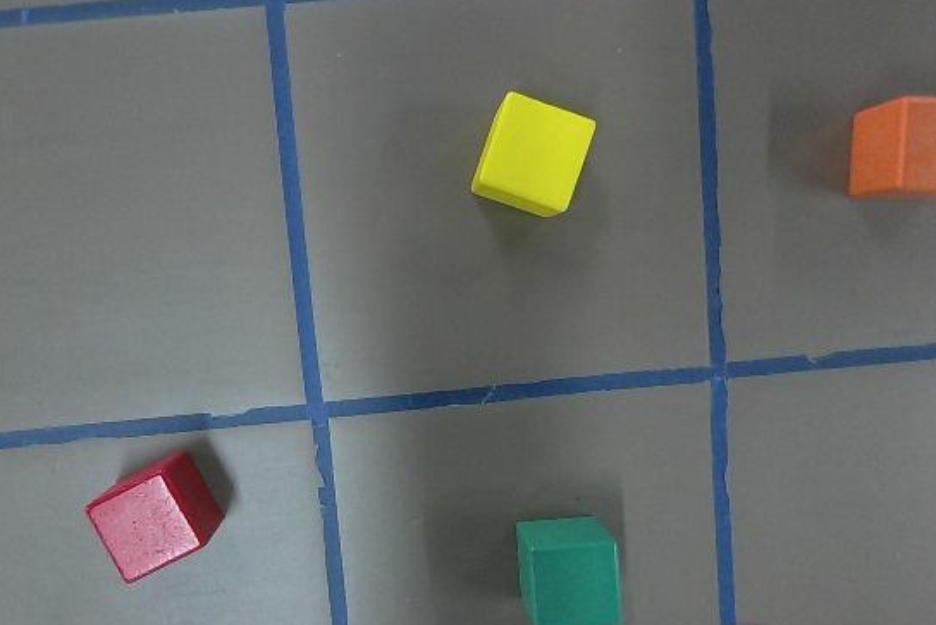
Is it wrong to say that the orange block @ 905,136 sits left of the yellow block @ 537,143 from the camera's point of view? yes
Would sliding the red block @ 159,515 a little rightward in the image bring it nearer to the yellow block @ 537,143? yes
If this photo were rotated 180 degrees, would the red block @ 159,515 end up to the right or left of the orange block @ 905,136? right
